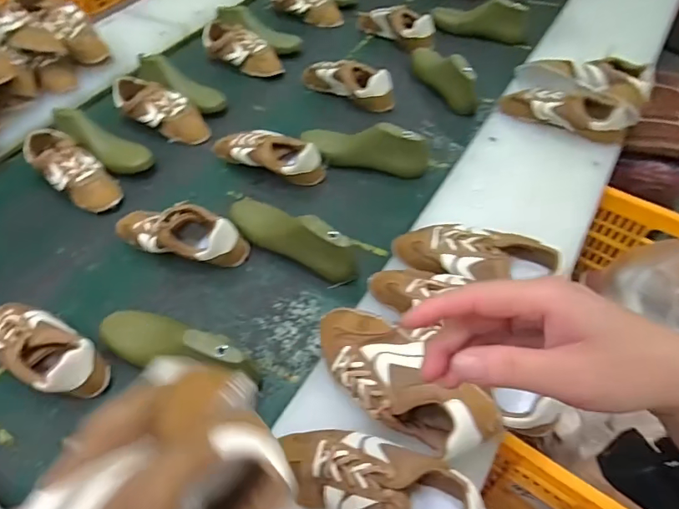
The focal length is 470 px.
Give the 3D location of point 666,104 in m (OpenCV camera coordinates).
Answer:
(0.866, -0.392, 1.310)

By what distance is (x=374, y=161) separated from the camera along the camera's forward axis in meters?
0.945

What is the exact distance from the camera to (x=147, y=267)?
816mm

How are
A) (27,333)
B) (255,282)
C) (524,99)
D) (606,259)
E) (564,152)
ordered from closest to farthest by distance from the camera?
1. (27,333)
2. (255,282)
3. (564,152)
4. (524,99)
5. (606,259)

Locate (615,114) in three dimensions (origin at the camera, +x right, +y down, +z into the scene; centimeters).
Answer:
(48.9, -24.4, 87.1)

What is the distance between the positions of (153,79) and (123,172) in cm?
28.1

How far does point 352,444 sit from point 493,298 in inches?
13.36

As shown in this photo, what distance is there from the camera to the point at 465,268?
0.664 m

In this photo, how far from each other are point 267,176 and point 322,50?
0.546 m

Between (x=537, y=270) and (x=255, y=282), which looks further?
(x=255, y=282)

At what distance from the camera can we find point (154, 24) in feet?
4.281

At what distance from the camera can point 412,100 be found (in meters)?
1.057

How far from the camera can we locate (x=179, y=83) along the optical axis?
1092 millimetres

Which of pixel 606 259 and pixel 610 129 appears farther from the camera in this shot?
pixel 606 259

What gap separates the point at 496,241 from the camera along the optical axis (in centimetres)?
66.6

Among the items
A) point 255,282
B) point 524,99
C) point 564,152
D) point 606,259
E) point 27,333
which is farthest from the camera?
point 606,259

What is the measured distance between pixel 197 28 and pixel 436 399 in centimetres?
124.8

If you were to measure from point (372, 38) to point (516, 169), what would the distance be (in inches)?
26.96

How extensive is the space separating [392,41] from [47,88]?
86.2cm

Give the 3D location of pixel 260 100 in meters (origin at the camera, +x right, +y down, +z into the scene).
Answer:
(-0.190, -0.362, 1.145)

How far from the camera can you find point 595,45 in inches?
46.60

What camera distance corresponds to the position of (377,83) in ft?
3.475

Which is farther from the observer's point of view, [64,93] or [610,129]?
[64,93]
